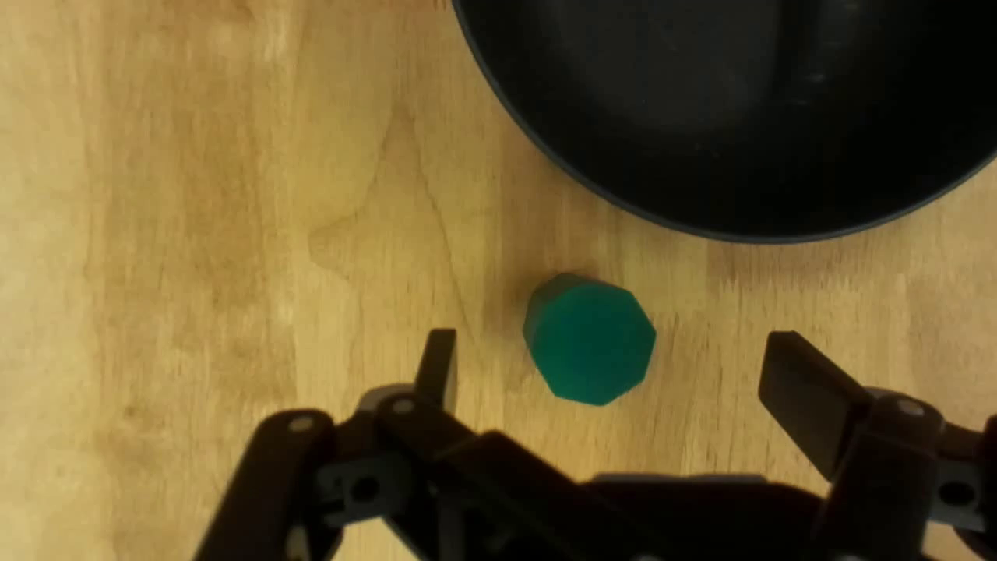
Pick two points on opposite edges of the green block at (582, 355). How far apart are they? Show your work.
Actual size ~ 3.8 cm
Edge pixels: (572, 399), (601, 283)
Apparent size = sqrt((601 - 572)**2 + (399 - 283)**2) = 120 px
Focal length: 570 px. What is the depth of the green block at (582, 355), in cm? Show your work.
Distance from the camera = focal length * actual size / apparent size = 570 * 3.8 / 120 = 18.1 cm
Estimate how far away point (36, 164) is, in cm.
20.8
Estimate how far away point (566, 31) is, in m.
0.20
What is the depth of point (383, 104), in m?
0.21
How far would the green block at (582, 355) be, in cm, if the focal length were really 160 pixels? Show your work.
Distance from the camera = focal length * actual size / apparent size = 160 * 3.8 / 120 = 5.1 cm
